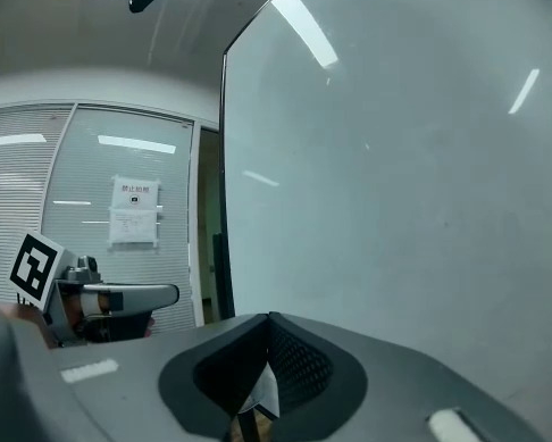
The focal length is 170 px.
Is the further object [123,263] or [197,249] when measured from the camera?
[197,249]

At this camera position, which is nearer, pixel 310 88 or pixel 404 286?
pixel 404 286

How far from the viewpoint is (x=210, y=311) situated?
1.22 metres

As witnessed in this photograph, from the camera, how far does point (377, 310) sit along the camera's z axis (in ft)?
0.38

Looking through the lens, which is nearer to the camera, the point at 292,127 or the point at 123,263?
the point at 292,127

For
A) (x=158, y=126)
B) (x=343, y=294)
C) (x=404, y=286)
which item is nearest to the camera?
(x=404, y=286)

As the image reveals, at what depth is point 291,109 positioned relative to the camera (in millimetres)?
199

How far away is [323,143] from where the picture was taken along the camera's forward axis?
0.542 feet

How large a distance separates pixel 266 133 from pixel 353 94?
12.6 cm

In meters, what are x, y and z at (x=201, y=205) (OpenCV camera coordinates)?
(-0.620, -0.139, 1.363)

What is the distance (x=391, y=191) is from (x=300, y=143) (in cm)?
11.1

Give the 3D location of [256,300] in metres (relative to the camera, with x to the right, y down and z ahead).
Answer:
(-0.028, 0.111, 0.224)

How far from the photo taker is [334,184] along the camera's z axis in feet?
0.51

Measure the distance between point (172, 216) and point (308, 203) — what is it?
1299 millimetres

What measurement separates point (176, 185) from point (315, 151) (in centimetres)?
137.8

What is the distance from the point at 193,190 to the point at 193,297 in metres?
0.85

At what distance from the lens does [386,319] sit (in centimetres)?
11.0

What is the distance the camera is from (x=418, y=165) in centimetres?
10.4

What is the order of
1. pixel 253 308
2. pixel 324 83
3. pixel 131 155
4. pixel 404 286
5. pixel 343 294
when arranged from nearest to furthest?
pixel 404 286 → pixel 343 294 → pixel 324 83 → pixel 253 308 → pixel 131 155

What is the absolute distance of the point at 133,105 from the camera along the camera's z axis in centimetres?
106.8

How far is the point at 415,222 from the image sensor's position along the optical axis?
10.5 centimetres

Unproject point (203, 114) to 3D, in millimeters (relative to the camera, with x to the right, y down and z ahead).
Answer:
(-713, -1086, 1513)

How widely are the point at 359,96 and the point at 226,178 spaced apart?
0.24 meters
